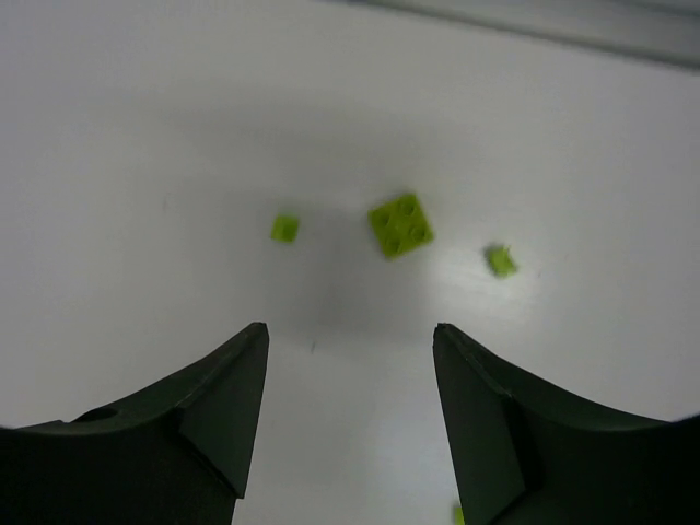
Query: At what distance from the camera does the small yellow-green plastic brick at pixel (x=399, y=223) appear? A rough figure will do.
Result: It's about 254 millimeters away.
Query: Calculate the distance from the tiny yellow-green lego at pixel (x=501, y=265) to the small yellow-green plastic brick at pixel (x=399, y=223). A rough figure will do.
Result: It's about 69 millimeters.
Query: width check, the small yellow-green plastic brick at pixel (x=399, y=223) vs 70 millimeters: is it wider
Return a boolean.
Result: false
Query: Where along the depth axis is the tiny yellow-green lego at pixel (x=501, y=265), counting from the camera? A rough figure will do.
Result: 265 millimeters or so.
